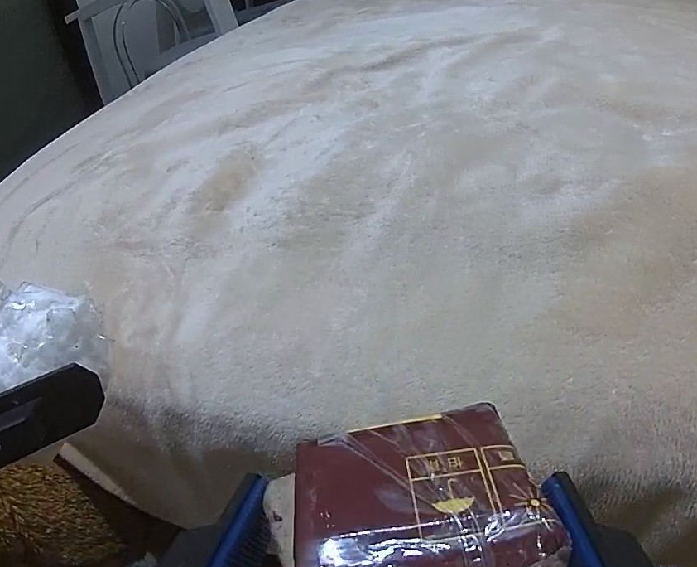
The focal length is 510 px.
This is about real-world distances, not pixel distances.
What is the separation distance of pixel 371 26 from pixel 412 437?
0.772 m

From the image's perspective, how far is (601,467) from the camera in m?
0.177

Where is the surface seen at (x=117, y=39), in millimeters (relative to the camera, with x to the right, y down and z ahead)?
(-775, -831, 1432)

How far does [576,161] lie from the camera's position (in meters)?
0.276

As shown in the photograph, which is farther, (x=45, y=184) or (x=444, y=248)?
(x=45, y=184)

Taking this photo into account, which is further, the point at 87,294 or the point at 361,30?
the point at 361,30

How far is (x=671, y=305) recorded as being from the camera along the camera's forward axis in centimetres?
19.5

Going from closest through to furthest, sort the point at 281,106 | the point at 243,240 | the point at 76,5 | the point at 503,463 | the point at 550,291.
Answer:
the point at 503,463, the point at 550,291, the point at 243,240, the point at 281,106, the point at 76,5

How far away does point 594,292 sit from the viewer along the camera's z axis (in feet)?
0.693

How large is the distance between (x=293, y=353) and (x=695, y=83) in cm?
42.3

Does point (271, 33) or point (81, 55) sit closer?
point (271, 33)

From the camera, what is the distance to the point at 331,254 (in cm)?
27.6

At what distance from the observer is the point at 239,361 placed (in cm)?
25.0

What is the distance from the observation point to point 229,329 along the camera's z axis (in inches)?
10.40

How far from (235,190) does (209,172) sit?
0.038 m

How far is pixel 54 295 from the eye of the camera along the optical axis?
144 millimetres

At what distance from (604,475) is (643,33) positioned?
1.905 feet

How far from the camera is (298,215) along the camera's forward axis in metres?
0.304

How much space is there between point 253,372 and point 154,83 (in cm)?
69.4

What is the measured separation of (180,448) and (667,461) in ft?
0.816

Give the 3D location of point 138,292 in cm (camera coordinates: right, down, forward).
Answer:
(-13.4, 0.2, 30.6)

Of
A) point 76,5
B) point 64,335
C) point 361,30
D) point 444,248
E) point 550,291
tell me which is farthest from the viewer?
point 76,5

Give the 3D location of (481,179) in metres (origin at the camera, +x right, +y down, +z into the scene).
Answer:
(0.075, -0.061, 0.282)
